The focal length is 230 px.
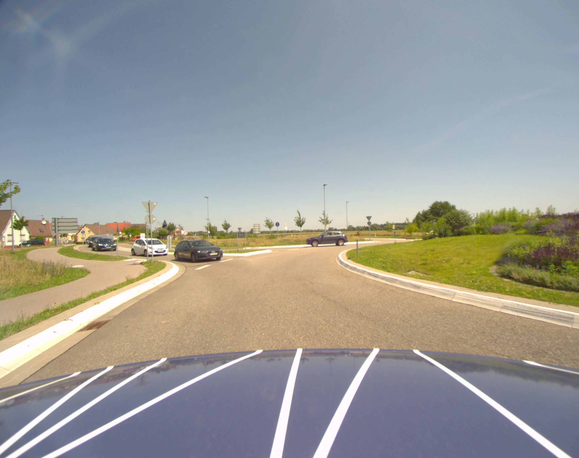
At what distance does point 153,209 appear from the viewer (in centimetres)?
1444

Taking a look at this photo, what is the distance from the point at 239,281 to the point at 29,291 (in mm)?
7375

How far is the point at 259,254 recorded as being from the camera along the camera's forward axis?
60.2 ft

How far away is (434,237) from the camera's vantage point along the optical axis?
14.8m

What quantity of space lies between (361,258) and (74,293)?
1134 cm

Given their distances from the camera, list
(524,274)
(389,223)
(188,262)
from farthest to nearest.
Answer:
(389,223)
(188,262)
(524,274)

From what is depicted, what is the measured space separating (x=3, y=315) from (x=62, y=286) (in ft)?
13.0

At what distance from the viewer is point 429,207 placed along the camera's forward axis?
72.8 metres

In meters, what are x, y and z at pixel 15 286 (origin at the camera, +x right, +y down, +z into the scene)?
(-9.57, 2.02, 8.36)

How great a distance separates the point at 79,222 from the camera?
158 ft

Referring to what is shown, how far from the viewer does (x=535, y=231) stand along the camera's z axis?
960 cm

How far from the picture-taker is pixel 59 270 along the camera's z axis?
11.8 metres

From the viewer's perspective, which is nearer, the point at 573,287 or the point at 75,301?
the point at 573,287

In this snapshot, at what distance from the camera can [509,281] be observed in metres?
5.00

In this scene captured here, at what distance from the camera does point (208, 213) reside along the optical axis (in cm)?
3901

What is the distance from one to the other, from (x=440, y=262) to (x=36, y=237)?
83.0m

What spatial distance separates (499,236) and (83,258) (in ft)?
100

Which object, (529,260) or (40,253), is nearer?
(529,260)

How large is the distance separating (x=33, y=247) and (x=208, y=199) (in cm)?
2681

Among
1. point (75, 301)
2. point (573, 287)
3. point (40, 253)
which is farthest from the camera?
point (40, 253)

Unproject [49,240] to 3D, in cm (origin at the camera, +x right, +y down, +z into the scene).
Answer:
(-5778, 284, 5749)

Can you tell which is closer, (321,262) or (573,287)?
(573,287)

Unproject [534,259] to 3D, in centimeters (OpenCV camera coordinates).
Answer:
(588, 72, 512)
